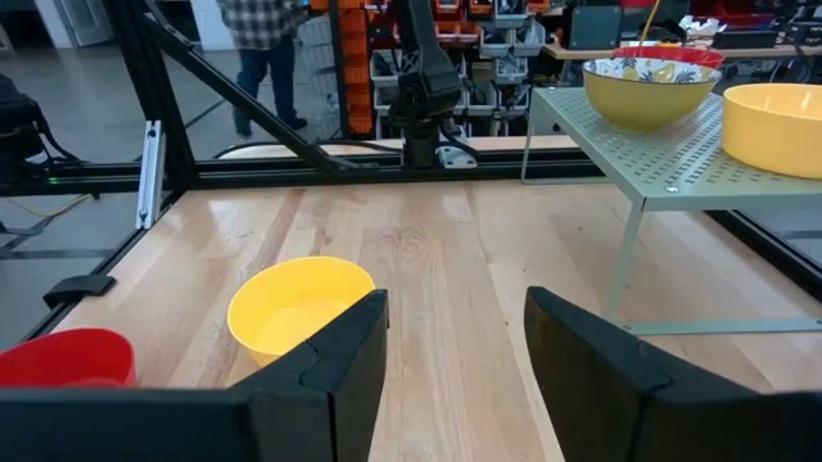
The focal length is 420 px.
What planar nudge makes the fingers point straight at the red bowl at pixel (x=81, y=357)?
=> 27.0 cm left; 14.8 cm down.
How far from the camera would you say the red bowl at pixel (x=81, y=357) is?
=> Around 32.1 cm.
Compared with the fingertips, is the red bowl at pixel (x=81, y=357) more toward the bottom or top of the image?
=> Bottom.
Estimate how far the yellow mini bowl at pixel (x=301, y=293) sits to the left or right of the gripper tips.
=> 11.7 cm left.
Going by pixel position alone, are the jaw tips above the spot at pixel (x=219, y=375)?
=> Yes.
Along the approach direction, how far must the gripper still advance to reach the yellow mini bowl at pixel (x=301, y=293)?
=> Around 25.3 cm.
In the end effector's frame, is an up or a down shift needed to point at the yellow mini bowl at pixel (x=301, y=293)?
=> Down.
